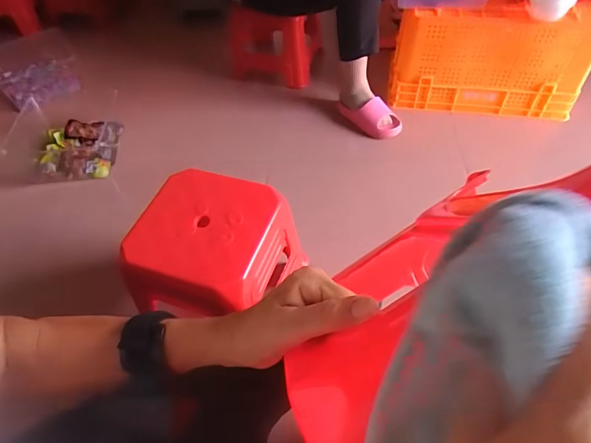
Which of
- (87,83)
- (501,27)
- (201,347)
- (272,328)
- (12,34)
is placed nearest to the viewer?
(272,328)

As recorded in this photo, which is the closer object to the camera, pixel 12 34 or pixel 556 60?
pixel 556 60

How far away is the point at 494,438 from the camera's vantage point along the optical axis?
153 millimetres

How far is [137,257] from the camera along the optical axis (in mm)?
682

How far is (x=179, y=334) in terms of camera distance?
312mm

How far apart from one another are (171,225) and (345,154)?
816mm

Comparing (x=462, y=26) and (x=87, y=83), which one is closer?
(x=462, y=26)

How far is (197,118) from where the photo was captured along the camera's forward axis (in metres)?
1.438

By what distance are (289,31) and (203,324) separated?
131.3 centimetres

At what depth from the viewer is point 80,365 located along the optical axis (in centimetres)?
31.9

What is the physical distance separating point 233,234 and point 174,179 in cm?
17.8

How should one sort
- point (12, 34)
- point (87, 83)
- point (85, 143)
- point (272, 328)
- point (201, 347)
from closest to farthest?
1. point (272, 328)
2. point (201, 347)
3. point (85, 143)
4. point (87, 83)
5. point (12, 34)

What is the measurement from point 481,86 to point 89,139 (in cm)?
125.7

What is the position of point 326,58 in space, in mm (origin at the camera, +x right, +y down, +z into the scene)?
(114, -605, 1515)

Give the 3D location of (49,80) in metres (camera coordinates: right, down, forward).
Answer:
(-0.952, -0.545, 1.539)

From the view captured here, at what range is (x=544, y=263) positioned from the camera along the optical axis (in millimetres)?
158

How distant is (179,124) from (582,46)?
1236mm

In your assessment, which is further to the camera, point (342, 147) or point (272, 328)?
point (342, 147)

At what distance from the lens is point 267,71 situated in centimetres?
150.2

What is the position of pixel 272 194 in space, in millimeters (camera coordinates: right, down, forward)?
(-44, -50, 745)

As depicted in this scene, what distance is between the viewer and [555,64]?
1180mm

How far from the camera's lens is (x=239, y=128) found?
143.7cm

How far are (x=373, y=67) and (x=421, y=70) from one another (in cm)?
50.0
